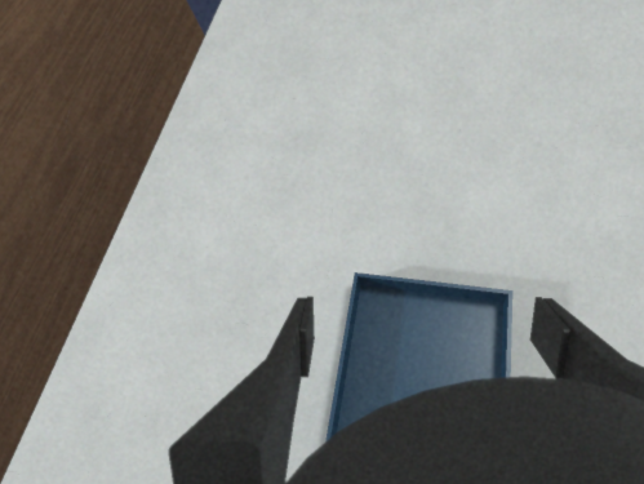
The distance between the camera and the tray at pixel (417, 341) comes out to 15.2 in.
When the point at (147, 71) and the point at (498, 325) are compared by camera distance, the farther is the point at (147, 71).
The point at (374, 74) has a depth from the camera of 20.2 in.
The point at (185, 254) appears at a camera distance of 18.3 in.
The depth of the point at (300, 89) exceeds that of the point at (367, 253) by 3.7 in.
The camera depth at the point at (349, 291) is 16.4 in.
